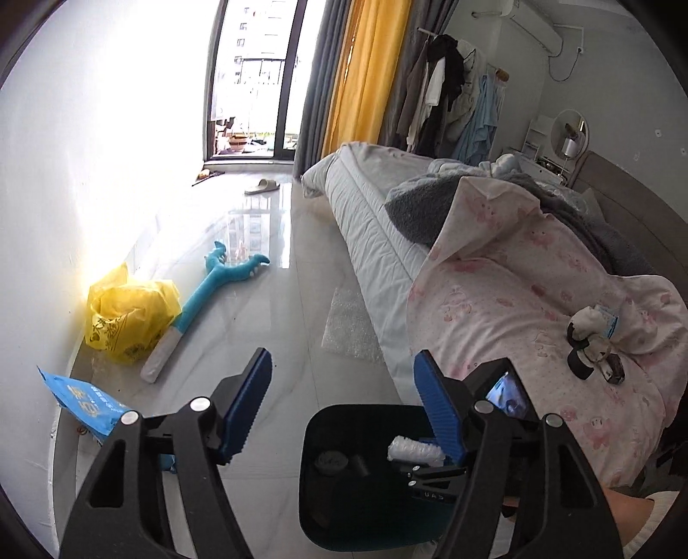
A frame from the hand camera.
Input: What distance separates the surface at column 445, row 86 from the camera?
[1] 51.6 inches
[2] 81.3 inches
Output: 1
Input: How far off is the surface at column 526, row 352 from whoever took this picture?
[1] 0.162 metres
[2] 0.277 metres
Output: 2
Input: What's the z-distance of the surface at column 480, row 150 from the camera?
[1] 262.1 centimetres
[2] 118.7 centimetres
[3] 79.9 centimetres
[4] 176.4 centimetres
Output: 4
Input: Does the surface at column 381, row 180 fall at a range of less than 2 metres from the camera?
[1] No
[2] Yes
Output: 2
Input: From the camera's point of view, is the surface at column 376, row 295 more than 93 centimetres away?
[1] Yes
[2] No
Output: 2
